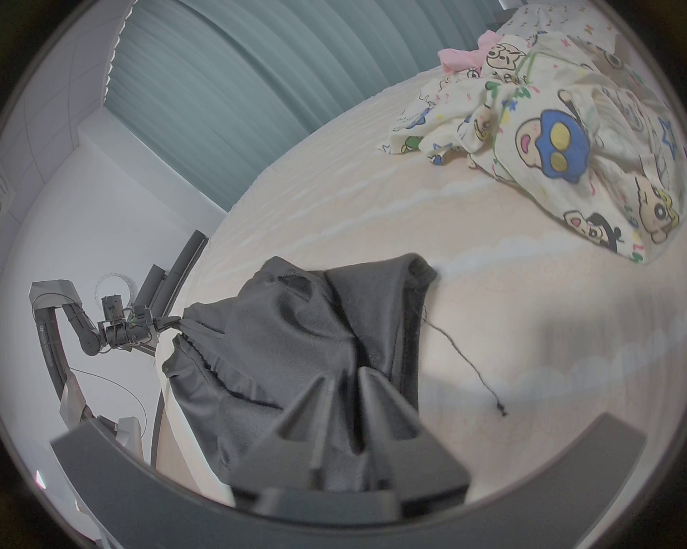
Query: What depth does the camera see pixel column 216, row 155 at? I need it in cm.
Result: That's 149.3 cm.
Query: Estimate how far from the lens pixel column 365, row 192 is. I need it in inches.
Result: Its depth is about 8.4 in.
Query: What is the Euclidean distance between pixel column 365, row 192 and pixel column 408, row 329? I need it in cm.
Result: Somewhere around 16.8 cm.
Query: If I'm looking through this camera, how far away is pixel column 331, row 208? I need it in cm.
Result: Roughly 24.2 cm from the viewpoint.
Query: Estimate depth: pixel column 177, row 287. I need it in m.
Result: The camera is 1.653 m from pixel column 177, row 287.
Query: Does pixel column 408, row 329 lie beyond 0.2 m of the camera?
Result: No
